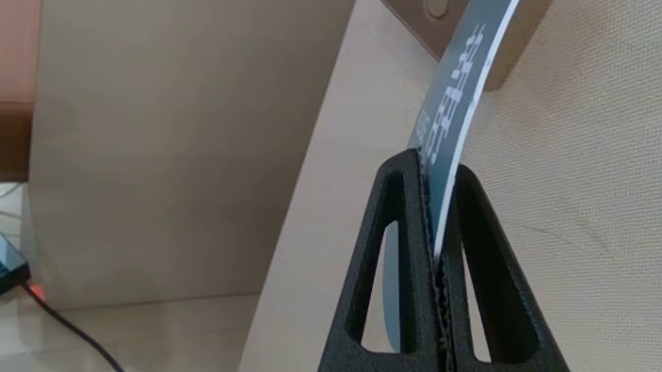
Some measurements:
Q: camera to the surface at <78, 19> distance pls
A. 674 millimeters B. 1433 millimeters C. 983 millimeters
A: A
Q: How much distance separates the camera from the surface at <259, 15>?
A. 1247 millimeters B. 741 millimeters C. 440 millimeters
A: B
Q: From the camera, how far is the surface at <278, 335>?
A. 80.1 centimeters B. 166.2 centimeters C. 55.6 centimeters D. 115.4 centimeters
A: C
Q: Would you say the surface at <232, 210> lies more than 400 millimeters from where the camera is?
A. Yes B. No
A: A
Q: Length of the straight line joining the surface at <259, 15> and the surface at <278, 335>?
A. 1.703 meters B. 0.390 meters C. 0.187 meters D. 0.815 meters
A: B
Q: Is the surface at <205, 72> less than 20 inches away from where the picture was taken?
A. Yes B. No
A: B
